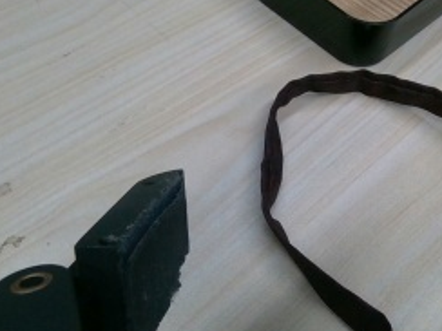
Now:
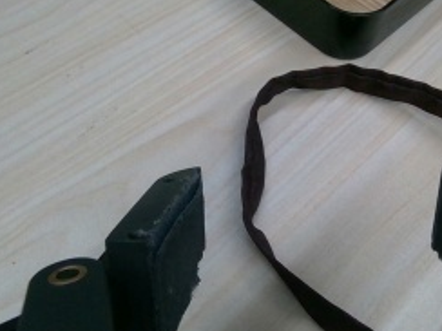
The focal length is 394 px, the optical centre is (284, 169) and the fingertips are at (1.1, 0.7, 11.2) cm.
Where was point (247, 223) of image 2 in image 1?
[266, 213]
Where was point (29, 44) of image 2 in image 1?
[68, 48]
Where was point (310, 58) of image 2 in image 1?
[327, 65]
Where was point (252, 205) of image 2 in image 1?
[271, 197]
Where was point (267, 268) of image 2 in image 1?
[283, 255]
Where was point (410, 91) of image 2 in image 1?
[421, 95]
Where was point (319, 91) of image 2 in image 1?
[335, 95]
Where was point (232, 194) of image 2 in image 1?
[252, 186]
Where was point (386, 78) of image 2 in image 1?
[399, 83]
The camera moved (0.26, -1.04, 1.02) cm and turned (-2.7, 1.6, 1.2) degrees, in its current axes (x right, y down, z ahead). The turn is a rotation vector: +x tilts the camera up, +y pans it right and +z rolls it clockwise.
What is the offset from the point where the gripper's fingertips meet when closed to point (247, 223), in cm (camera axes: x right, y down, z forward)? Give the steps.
In image 1: (266, 213)
Lens distortion: small
Without the rotation = (266, 213) rotated by (2.7, -1.6, -1.2) degrees = (256, 195)
Shift in y = 195 - 223 = -28 px
Pixels from centre = 195 - 169 = 26 px
Depth = (focal length · move down - pixels from centre · move ahead) / shift = (394 · (-1.04) - 26 · 1.02) / (-28) = (-409.76 - 26.52) / (-28) = -436.28 / (-28) = 15.6 cm
Right of the camera = (x - centre x) · depth / focal length = (247 - 284) · 15.6 / 394 = -1.5 cm
Down from the camera = (y - centre y) · depth / focal length = (223 - 169) · 15.6 / 394 = 2.1 cm
Offset = (right, down, depth) - fingertips = (-1.5, 2.1, 15.6) - (1.1, 0.7, 11.2) = (-2.6, 1.4, 4.4) cm
Between the fingers? no
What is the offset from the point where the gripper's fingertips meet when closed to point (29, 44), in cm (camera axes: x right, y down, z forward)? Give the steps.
In image 1: (68, 48)
Lens distortion: small
Without the rotation = (68, 48) rotated by (2.7, -1.6, -1.2) degrees = (47, 30)
Shift in x = 47 - 29 = 18 px
Pixels from centre = 47 - 284 = -237 px
Depth = (focal length · move right - pixels from centre · move ahead) / shift = (394 · 0.26 - (-237) · 1.02) / 18 = (102.44 - (-241.74)) / 18 = 344.18 / 18 = 19.1 cm
Right of the camera ≈ -12.5 cm
Down from the camera ≈ -6.2 cm
Offset = (right, down, depth) - fingertips = (-12.5, -6.2, 19.1) - (1.1, 0.7, 11.2) = (-13.6, -6.9, 7.9) cm
Between the fingers? no
